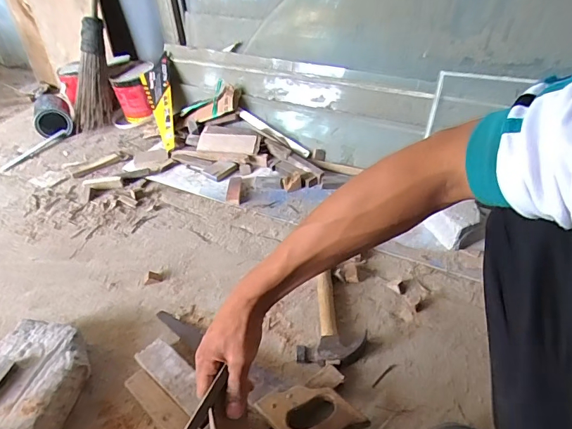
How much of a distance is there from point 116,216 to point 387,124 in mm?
735

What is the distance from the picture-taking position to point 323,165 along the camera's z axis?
1095 millimetres

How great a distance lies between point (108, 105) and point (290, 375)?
1090mm

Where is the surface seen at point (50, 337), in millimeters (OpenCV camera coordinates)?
(-403, 210, 704)

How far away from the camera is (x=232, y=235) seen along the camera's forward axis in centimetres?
95.9

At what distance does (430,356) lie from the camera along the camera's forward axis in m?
0.705

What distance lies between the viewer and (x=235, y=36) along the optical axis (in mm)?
1259

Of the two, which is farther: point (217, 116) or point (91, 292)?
point (217, 116)

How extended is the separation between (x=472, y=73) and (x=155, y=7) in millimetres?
971

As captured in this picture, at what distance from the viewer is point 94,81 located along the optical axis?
1281 millimetres

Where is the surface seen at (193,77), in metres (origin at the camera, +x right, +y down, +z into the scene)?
(-0.289, -0.430, 1.293)

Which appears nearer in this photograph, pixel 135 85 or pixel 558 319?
pixel 558 319

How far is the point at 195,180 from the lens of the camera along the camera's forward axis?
1.109 metres

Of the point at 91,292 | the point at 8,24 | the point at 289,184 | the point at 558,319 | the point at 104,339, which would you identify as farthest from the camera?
the point at 8,24

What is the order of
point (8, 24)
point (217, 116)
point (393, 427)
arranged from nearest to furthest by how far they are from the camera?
point (393, 427) < point (217, 116) < point (8, 24)

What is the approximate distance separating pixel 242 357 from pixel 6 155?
4.148ft

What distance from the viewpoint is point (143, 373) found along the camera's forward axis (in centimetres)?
68.4

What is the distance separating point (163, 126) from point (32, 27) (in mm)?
857

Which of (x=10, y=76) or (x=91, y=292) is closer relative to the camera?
(x=91, y=292)

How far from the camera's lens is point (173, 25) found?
131.4 cm

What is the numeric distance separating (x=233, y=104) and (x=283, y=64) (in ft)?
0.588

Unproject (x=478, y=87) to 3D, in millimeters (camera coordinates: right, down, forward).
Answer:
(453, -300, 973)

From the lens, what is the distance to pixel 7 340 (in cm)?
70.1
